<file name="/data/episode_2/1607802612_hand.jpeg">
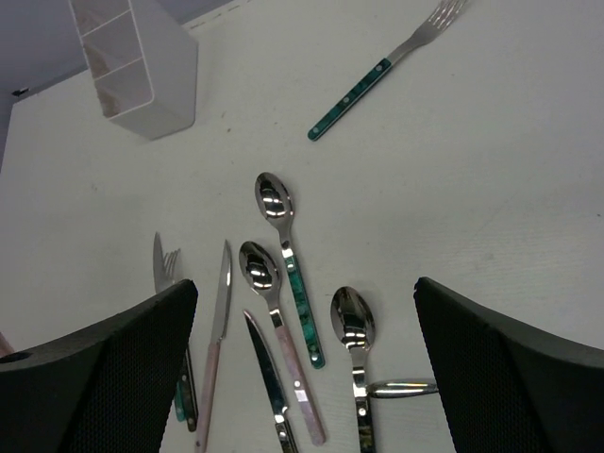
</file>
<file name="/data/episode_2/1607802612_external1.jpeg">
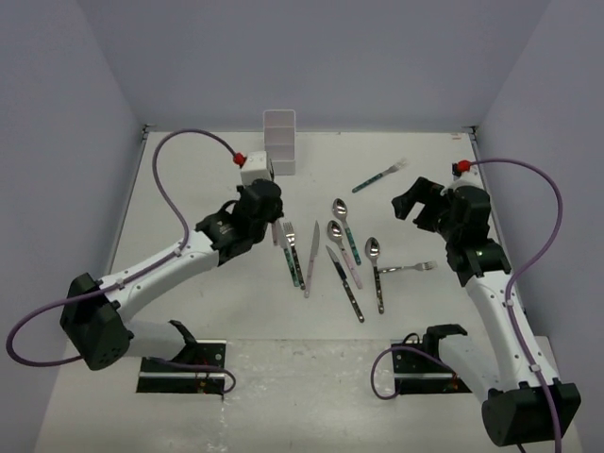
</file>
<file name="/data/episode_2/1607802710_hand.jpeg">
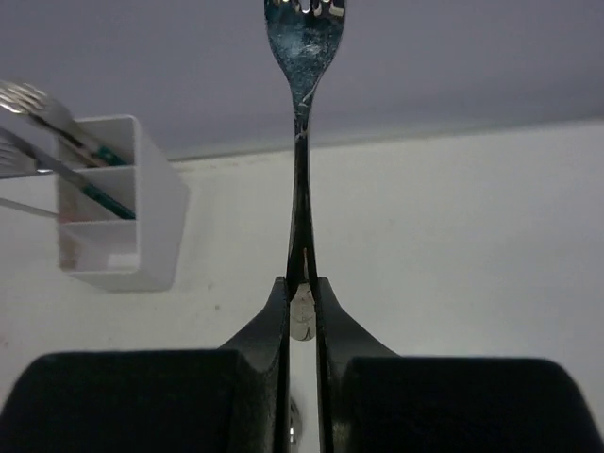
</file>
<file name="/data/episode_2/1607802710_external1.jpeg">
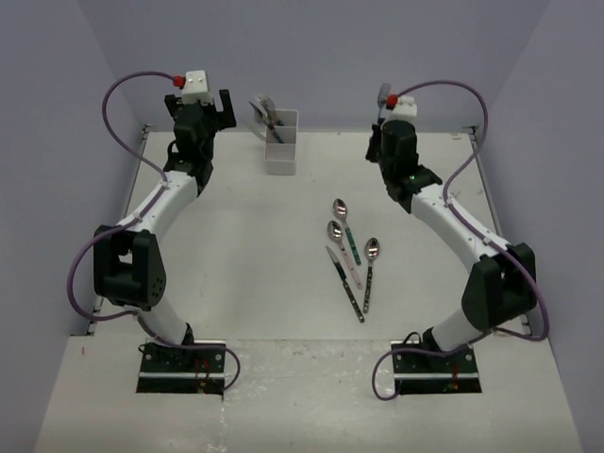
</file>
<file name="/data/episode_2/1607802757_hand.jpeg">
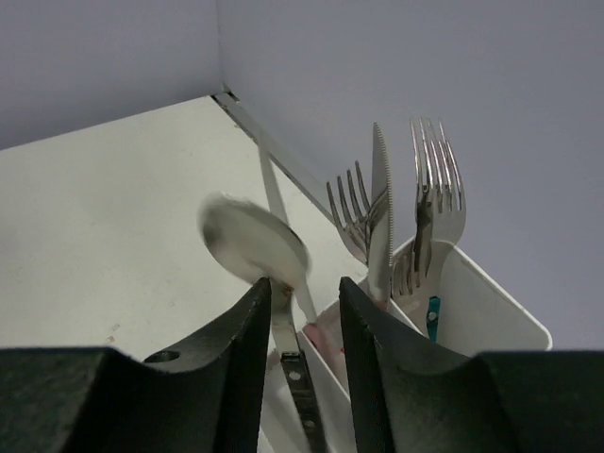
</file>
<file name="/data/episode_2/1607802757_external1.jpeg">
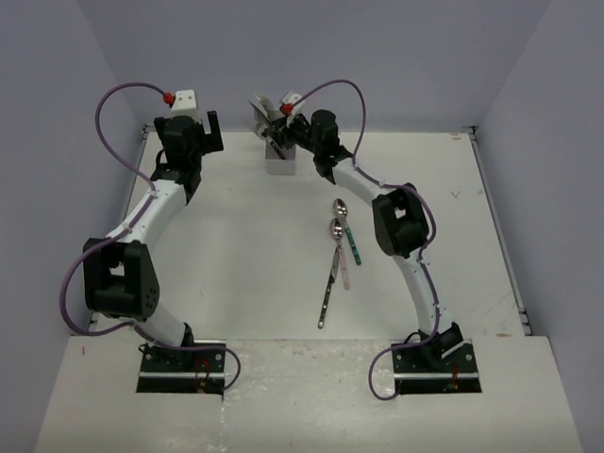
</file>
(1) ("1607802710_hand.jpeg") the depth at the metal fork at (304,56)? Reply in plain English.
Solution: 109 mm, roughly.
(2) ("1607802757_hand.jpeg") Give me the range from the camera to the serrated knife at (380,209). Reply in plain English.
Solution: That's 217 mm.
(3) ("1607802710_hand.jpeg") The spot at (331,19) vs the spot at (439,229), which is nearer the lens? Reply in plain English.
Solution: Looks like the spot at (331,19).
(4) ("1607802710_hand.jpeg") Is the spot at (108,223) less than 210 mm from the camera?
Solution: No.
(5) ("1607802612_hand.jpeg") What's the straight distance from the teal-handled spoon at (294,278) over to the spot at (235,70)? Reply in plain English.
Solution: It's about 303 mm.
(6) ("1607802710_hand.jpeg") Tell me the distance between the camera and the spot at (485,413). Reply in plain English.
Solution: Estimated at 30 mm.
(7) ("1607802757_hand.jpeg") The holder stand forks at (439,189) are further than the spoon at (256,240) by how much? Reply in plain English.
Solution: 79 mm behind.
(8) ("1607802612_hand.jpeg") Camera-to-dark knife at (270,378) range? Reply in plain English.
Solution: It's about 377 mm away.
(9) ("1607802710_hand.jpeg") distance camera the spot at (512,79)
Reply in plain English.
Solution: Around 454 mm.
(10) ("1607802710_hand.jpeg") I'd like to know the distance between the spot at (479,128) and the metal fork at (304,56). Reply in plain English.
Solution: roughly 410 mm
